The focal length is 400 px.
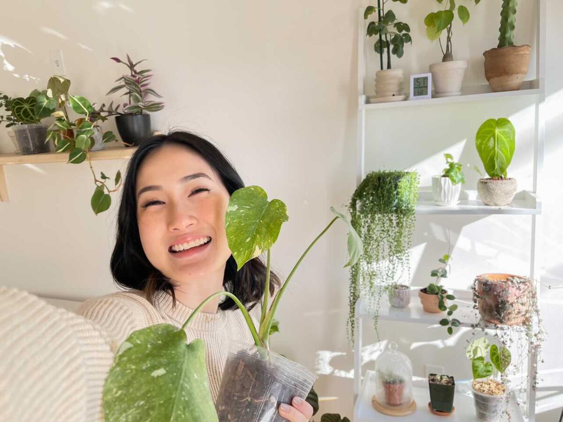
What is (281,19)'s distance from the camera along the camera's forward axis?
1.79 meters

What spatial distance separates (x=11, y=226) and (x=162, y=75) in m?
1.45

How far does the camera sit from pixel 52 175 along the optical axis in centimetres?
236

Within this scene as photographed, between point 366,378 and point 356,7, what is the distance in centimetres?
160

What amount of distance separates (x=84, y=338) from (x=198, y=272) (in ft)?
1.19

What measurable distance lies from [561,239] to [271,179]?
4.01 feet

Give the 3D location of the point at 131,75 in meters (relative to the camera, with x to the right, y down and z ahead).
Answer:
(-0.73, -0.66, 1.93)

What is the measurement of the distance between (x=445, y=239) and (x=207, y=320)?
1163mm

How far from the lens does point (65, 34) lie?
7.16ft

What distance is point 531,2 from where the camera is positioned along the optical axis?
1.47 metres

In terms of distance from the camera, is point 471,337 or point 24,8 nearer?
point 471,337

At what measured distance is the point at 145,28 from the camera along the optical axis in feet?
6.61

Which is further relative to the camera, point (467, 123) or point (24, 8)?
point (24, 8)

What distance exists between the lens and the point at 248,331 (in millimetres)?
1054

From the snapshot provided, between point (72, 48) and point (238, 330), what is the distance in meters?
1.95

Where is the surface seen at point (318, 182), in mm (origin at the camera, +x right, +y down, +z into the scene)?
(169, -129, 1825)

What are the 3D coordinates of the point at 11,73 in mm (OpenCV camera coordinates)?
(-1590, -808, 2342)

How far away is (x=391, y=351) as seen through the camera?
1601mm

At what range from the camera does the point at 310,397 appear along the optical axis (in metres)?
1.65

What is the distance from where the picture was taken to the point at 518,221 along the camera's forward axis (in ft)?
5.22

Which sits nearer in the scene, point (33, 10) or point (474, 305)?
point (474, 305)

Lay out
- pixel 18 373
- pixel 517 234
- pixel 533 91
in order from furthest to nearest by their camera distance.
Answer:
pixel 517 234, pixel 533 91, pixel 18 373

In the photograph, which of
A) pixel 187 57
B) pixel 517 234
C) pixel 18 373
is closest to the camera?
pixel 18 373
